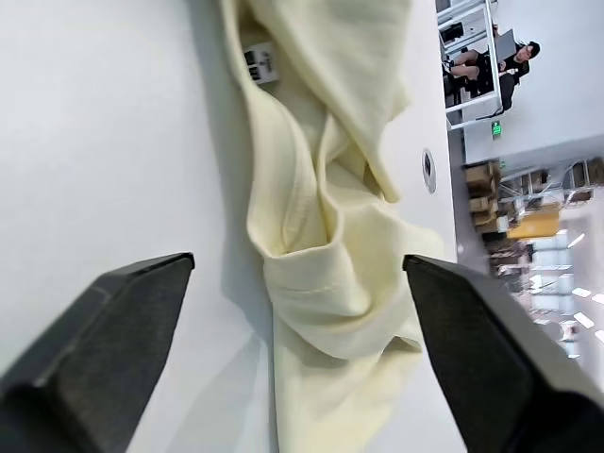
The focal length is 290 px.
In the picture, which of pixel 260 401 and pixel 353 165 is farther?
pixel 353 165

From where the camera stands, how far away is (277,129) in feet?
0.403

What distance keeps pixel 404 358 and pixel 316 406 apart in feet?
0.347

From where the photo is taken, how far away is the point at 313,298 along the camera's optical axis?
120 millimetres

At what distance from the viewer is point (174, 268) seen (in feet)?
0.272

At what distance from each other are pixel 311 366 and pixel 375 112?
133 millimetres

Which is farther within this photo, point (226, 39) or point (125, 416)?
point (226, 39)

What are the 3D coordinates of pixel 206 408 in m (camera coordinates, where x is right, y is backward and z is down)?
(-0.033, -0.100, 0.058)

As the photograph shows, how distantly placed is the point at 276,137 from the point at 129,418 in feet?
0.350

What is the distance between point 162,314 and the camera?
3.14 inches

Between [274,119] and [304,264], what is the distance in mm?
63

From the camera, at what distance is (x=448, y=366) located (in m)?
0.073

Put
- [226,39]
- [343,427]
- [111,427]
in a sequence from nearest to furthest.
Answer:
[111,427], [226,39], [343,427]

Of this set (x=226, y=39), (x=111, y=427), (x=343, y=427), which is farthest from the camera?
(x=343, y=427)

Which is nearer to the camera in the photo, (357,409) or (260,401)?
(260,401)

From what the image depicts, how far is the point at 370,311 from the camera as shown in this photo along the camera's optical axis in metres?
0.132

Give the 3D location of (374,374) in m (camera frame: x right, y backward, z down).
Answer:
(0.047, -0.183, 0.084)

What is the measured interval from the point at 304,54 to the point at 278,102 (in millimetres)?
28

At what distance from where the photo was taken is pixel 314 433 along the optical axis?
13.4cm

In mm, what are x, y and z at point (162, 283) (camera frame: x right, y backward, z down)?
(-37, -78, 11)

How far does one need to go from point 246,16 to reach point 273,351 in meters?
0.147

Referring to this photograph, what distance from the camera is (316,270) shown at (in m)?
0.115

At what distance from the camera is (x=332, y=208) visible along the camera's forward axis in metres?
0.134
